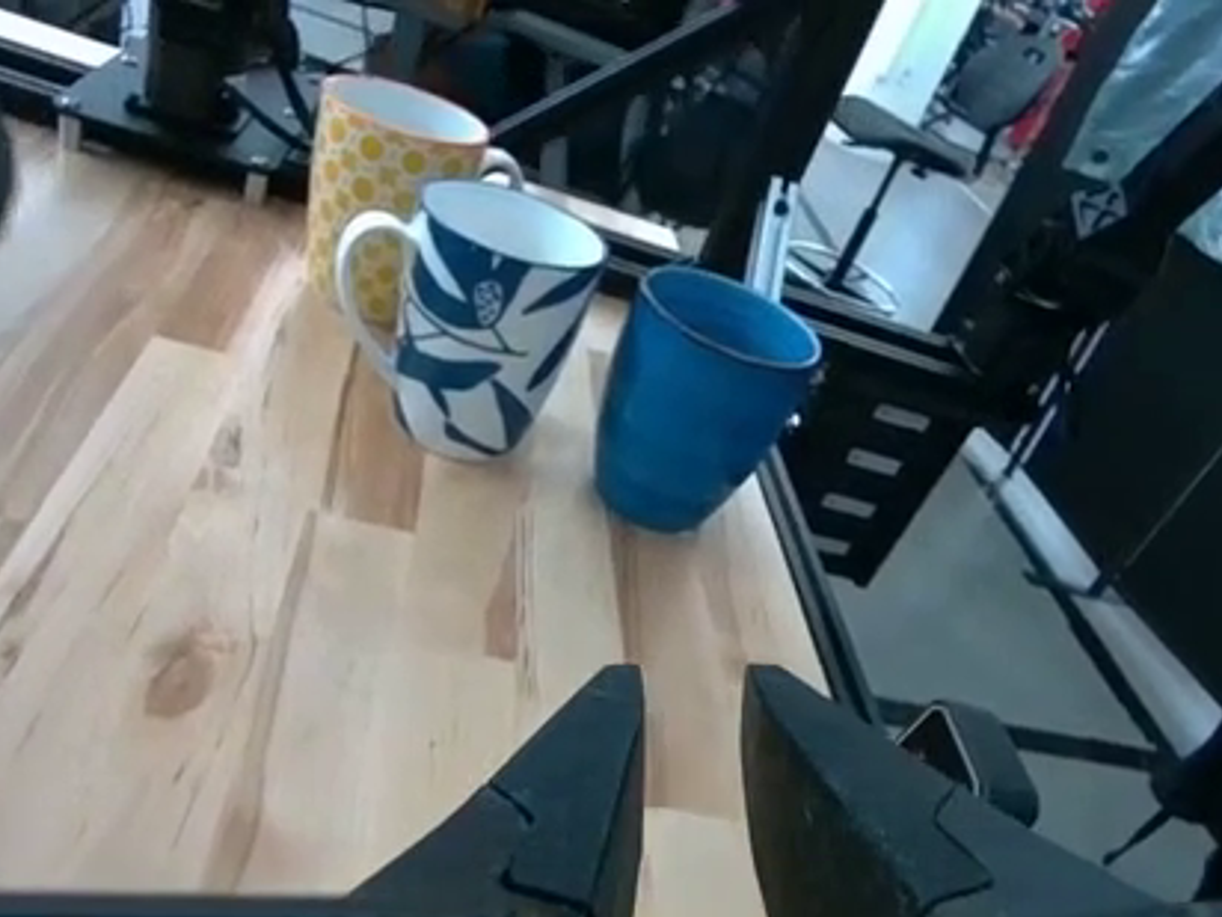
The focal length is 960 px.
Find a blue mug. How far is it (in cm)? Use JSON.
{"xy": [719, 354], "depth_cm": 39.6}
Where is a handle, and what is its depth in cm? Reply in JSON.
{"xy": [369, 224], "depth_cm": 39.3}
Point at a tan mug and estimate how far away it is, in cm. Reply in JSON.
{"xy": [395, 137], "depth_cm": 46.2}
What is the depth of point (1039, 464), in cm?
278.9
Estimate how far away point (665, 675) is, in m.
0.386
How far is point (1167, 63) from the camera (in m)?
2.487
